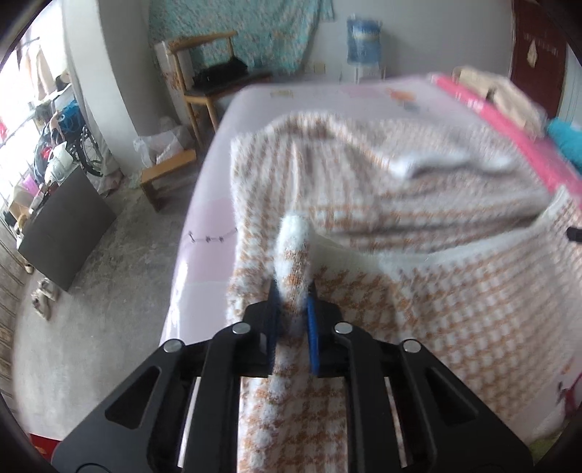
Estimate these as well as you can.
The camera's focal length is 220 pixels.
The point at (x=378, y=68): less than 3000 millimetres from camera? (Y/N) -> Y
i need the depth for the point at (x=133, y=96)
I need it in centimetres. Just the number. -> 90.4
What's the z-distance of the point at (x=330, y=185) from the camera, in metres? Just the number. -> 0.183
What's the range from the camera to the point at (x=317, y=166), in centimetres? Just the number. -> 20.2
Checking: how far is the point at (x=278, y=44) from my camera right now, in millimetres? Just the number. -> 1204
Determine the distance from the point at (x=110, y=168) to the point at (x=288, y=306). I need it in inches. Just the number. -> 66.3
